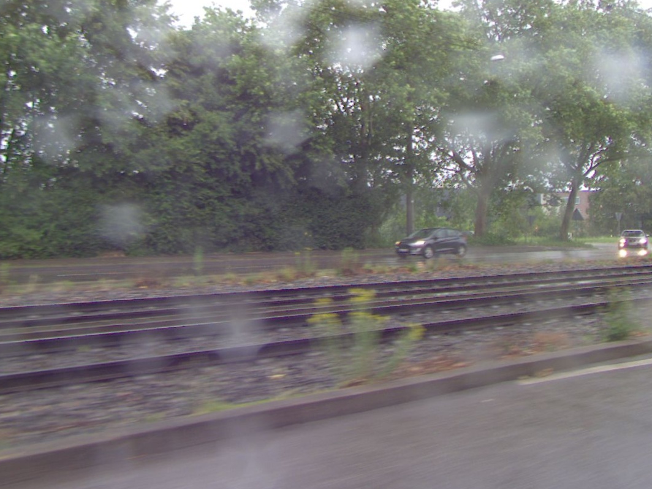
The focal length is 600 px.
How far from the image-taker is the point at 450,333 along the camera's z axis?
8198 mm

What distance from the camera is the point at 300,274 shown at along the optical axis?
1441cm

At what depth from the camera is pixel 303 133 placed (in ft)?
103

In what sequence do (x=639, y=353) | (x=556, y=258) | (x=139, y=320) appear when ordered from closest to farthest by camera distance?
(x=639, y=353) → (x=139, y=320) → (x=556, y=258)

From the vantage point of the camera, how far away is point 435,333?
7908mm

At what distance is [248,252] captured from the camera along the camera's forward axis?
26.8 metres

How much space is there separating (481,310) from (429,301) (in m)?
0.83

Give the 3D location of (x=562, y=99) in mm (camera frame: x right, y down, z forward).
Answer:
(13462, -8046, 36337)

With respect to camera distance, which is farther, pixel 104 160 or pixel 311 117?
pixel 311 117

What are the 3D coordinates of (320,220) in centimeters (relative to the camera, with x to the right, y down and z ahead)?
(-41, -125, 3307)

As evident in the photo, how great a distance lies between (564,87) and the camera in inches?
1447

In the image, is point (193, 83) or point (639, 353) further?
point (193, 83)

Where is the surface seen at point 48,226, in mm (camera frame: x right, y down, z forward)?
(-11488, -686, 23745)

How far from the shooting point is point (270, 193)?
31134 mm

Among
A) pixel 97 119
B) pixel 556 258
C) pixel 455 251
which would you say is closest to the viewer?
pixel 455 251

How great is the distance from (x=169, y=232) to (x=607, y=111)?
2576cm

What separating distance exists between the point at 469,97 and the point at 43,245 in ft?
87.8

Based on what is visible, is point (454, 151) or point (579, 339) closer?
point (579, 339)

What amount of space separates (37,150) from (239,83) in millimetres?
11175

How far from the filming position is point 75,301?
9.73 metres

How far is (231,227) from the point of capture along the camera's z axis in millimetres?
30042

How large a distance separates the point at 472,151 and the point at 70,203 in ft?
104

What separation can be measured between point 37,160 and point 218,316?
1842 cm
